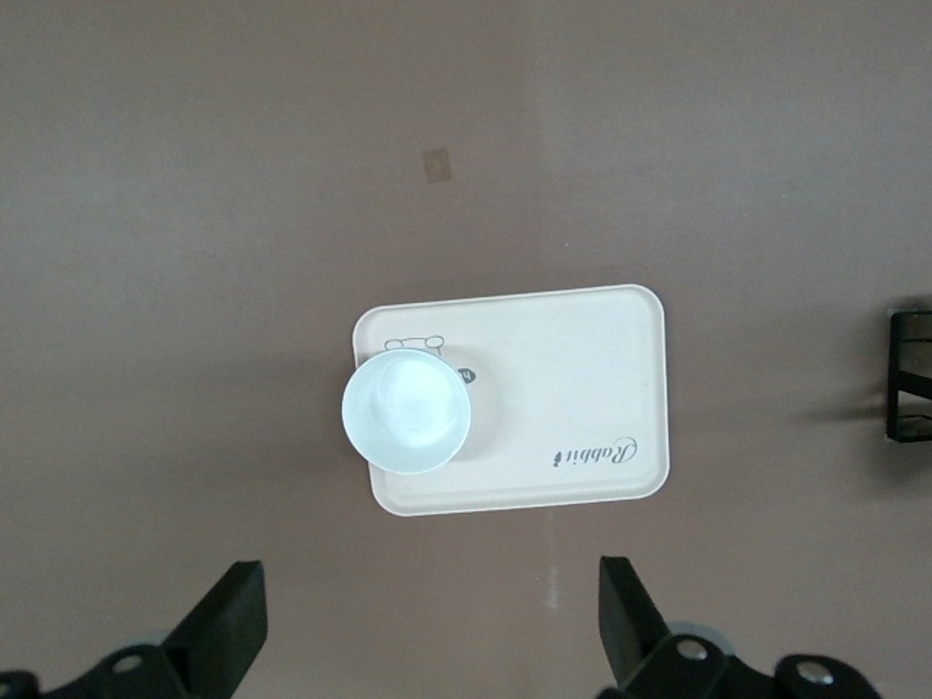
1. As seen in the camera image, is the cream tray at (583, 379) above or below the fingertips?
above
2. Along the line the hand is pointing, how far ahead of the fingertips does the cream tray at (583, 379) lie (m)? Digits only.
0.404
